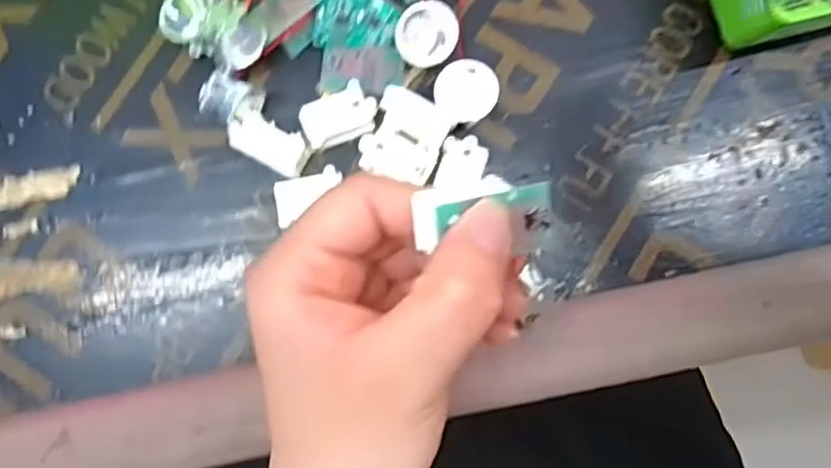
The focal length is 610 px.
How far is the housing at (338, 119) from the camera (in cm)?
24.0
